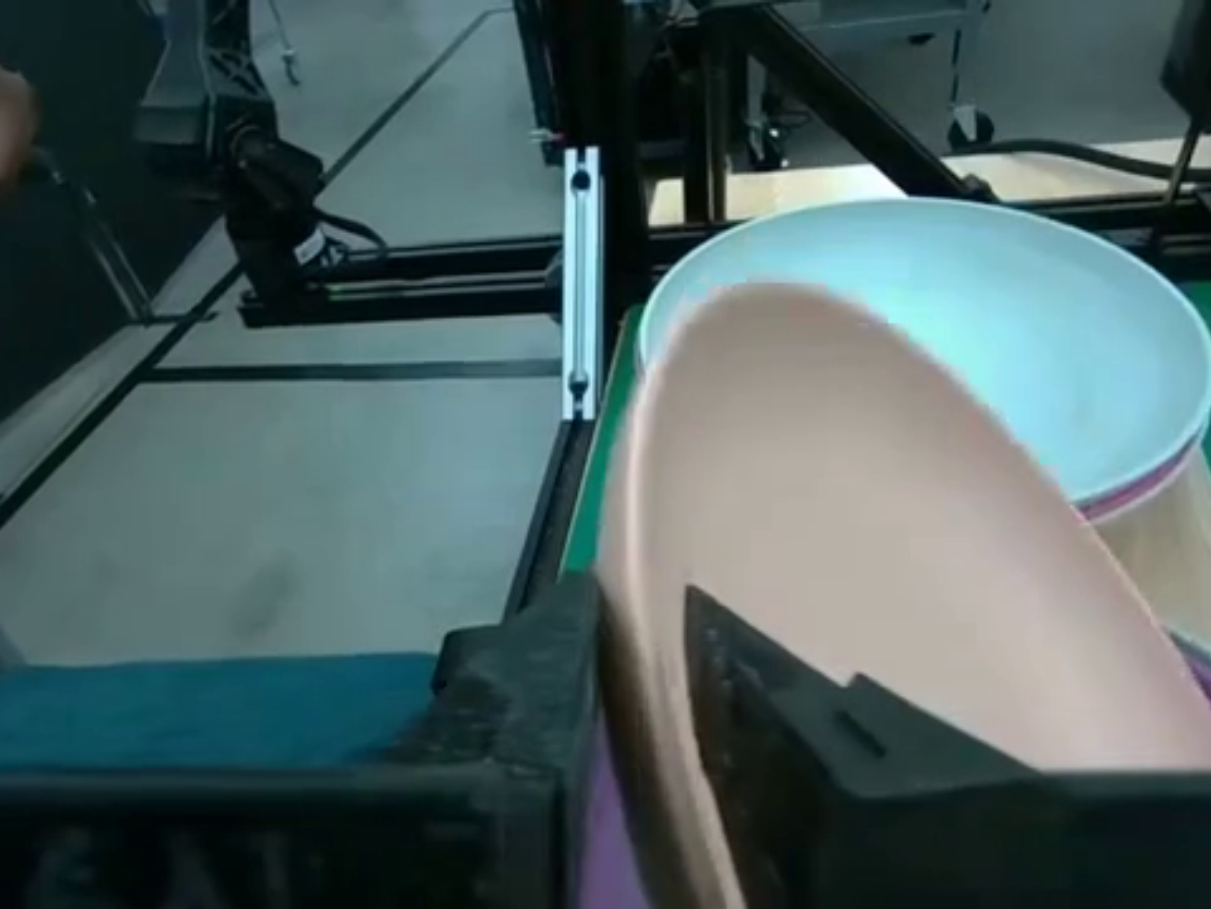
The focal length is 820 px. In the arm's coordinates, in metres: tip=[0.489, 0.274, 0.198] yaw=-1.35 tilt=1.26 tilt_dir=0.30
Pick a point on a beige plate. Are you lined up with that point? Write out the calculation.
Beige plate: at (828, 493)
Where the gripper would land if lowered vertically: (629, 599)
Offset right in the image ≈ 0.038 m
Offset up in the image ≈ 0.050 m
Image right, in the arm's axes = (cos(yaw), sin(yaw)) = (cos(-1.35), sin(-1.35)) = (0.219, -0.976)
Image up, in the arm's axes = (-sin(yaw), cos(yaw)) = (0.976, 0.219)
Move = offset right · image right + offset up · image up = 0.038 · (0.219, -0.976) + 0.050 · (0.976, 0.219) = (0.057, -0.026) m
Goal = tip + move = (0.489, 0.274) + (0.057, -0.026) = (0.546, 0.248) m
Length of the move = √(0.057² + (-0.026)²) = 0.063 m
Lined up (within 0.02 m)? 0.063 ≥ 0.02, so no
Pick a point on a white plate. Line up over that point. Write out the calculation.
White plate: at (1063, 329)
Where the gripper would land if lowered vertically: (629, 599)
Offset right in the image ≈ 0.160 m
Offset up in the image ≈ 0.195 m
Image right, in the arm's axes = (cos(yaw), sin(yaw)) = (cos(-1.35), sin(-1.35)) = (0.219, -0.976)
Image up, in the arm's axes = (-sin(yaw), cos(yaw)) = (0.976, 0.219)
Move = offset right · image right + offset up · image up = 0.160 · (0.219, -0.976) + 0.195 · (0.976, 0.219) = (0.225, -0.113) m
Goal = tip + move = (0.489, 0.274) + (0.225, -0.113) = (0.714, 0.161) m
Length of the move = √(0.225² + (-0.113)²) = 0.252 m
Already lined up (within 0.02 m)? 0.252 ≥ 0.02, so no
